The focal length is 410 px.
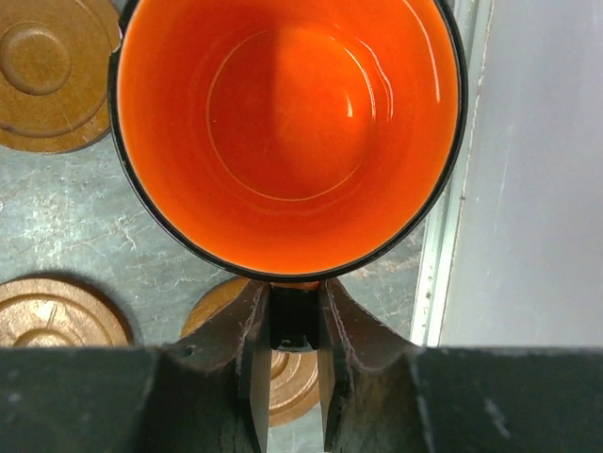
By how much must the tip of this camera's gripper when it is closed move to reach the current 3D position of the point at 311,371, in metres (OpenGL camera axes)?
(0.009, -0.085, -0.137)

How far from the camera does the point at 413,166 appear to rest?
12.2 centimetres

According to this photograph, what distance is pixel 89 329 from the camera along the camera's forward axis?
260 millimetres

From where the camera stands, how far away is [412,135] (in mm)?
126

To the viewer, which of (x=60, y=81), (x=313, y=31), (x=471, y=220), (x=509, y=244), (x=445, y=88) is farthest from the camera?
(x=471, y=220)

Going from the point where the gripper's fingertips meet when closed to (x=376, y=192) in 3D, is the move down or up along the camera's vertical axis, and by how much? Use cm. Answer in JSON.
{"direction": "up", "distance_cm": 2.8}

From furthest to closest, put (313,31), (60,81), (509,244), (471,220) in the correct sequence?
(471,220)
(509,244)
(60,81)
(313,31)

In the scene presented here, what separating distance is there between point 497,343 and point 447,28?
23.2cm

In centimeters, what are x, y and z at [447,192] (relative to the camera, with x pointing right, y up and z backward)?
(12.0, 2.8, -33.6)

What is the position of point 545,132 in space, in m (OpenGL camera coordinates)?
(0.149, 0.057, -0.249)

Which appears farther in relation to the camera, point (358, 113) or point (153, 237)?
point (153, 237)

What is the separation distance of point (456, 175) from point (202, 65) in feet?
0.84

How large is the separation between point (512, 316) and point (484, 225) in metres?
0.07

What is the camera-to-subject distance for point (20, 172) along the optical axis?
0.25 metres

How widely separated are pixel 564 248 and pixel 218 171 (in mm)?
192

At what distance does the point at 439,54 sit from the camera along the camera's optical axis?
0.358 ft

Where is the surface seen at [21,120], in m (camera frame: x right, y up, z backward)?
(-0.165, 0.062, -0.237)

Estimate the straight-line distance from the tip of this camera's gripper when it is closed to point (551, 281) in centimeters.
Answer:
16.4

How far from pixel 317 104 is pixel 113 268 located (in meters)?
0.19

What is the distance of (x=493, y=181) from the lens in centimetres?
29.8

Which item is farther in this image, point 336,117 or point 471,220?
point 471,220

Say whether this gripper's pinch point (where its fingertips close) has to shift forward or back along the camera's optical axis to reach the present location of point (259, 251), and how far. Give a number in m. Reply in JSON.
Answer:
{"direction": "back", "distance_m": 0.031}

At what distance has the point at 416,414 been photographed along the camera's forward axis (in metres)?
0.03

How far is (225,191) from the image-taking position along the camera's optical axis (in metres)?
0.14

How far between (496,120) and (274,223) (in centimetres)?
23.9

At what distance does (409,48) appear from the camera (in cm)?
11.9

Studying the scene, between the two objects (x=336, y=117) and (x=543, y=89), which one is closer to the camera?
(x=336, y=117)
